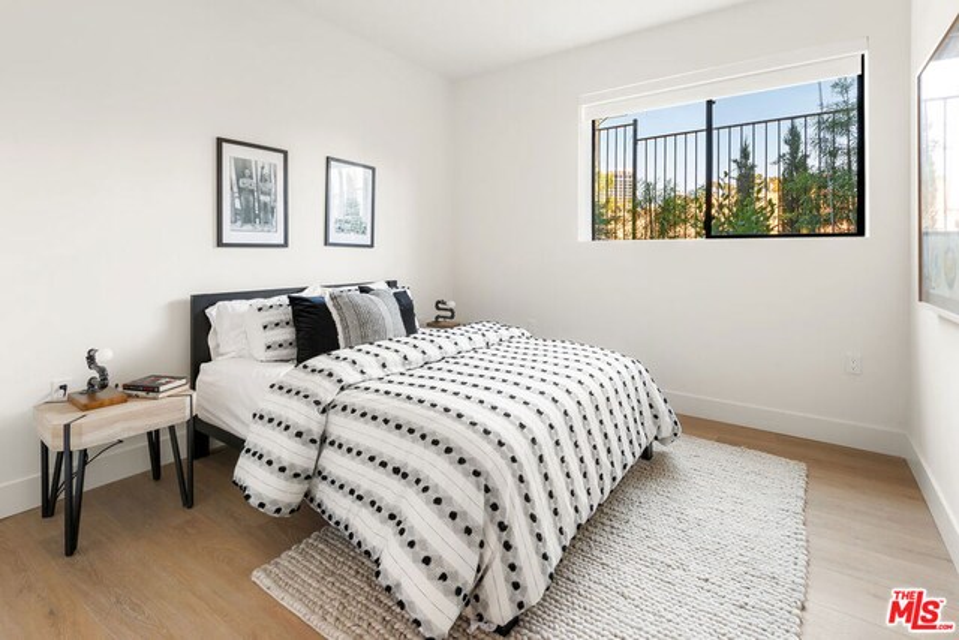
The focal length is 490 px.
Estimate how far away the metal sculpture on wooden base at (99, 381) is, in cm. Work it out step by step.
Edges: (95, 348), (95, 409)
Physical span ≈ 26.7 cm
Apparent span = 409 − 348 = 61 px
Distance = focal length × physical span / apparent span = 490 × 26.7 / 61 = 214.5 cm
